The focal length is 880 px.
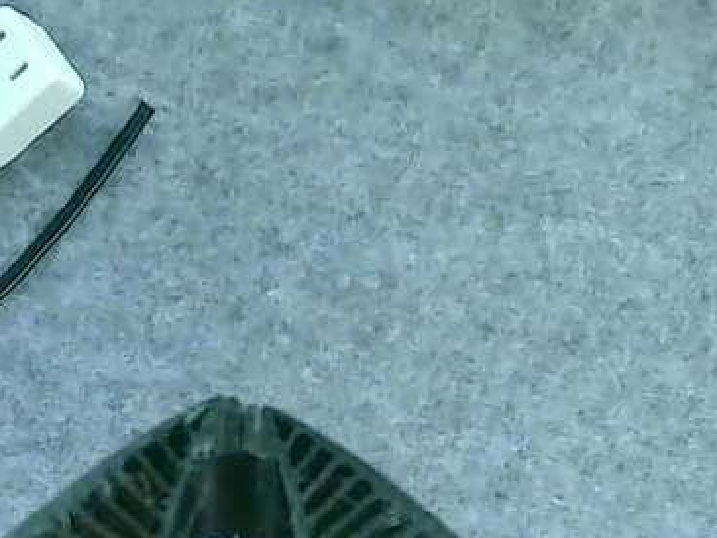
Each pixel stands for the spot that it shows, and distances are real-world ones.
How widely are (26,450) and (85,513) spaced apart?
18.9 centimetres

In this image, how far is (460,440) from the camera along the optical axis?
0.961 ft

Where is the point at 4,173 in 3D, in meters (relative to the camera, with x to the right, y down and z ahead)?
(-0.111, -0.030, 0.271)

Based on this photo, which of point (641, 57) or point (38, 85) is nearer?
point (38, 85)

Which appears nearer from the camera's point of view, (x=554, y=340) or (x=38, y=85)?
(x=38, y=85)

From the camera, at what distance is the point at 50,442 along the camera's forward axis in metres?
0.27

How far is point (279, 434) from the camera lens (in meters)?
0.12

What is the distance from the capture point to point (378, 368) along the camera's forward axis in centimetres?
28.8

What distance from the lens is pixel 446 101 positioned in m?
0.29

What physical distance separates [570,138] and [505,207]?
3.1 cm

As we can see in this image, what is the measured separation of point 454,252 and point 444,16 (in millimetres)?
77

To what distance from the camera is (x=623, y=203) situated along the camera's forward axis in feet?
0.98

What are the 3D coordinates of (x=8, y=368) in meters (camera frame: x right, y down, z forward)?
(-0.109, 0.031, 0.272)

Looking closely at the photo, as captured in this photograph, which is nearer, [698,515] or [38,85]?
[38,85]

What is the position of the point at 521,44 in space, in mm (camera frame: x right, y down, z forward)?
(53, -74, 294)

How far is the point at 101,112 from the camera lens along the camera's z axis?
0.28m

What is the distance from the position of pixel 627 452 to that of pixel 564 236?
7.5 cm

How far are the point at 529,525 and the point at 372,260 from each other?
10.2 cm

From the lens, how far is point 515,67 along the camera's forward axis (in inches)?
11.56

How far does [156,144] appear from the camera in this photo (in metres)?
0.28

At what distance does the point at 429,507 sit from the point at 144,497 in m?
0.20
